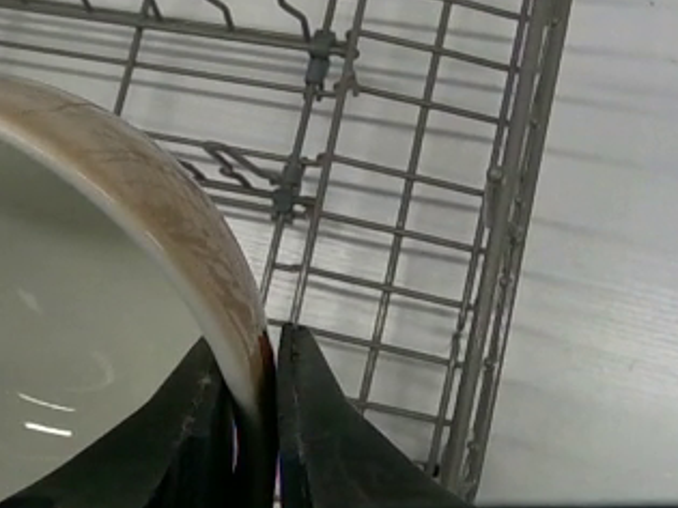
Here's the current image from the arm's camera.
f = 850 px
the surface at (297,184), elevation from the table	2.6 centimeters.
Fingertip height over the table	31.7 centimeters.
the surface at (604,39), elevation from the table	0.0 centimeters.
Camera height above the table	46.4 centimeters.
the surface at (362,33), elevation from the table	3.0 centimeters.
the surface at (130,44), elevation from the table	2.0 centimeters.
